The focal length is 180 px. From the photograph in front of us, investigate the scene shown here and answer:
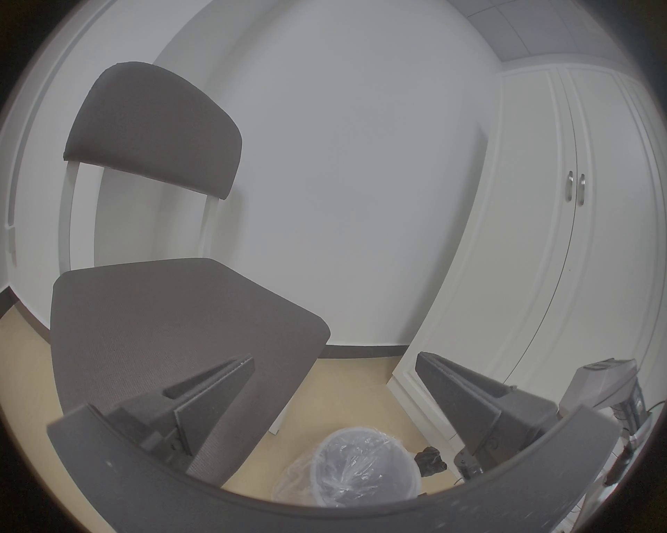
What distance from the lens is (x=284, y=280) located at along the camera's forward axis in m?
0.662

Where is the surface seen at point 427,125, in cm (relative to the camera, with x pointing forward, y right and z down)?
(63.2, 43.3, -65.1)

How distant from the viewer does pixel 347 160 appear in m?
0.590

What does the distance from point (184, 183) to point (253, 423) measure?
0.433 m

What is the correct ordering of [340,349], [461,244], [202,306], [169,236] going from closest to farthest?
[202,306], [169,236], [461,244], [340,349]

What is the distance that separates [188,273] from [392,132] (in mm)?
817

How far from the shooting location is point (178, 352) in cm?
14.4

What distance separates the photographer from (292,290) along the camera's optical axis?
0.685 m

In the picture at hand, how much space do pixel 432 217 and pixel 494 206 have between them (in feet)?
1.033

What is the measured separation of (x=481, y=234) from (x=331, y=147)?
0.637m

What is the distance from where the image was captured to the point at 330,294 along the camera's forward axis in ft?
2.459

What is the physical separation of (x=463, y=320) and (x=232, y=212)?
2.883ft

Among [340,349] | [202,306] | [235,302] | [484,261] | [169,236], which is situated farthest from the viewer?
[340,349]

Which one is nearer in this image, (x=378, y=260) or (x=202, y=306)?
(x=202, y=306)

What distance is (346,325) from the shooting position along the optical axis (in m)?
0.839

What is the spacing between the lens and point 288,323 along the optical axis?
290 millimetres

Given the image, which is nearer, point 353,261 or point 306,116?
point 306,116

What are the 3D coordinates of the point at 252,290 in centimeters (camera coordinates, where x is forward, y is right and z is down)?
(34.5, -16.3, 4.6)

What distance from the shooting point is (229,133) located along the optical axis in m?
0.332

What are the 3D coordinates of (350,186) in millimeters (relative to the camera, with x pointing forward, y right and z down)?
(627, 62, -297)

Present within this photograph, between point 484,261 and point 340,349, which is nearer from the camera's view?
point 484,261

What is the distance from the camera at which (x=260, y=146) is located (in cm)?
48.1

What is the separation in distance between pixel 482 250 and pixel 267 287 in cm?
81.0
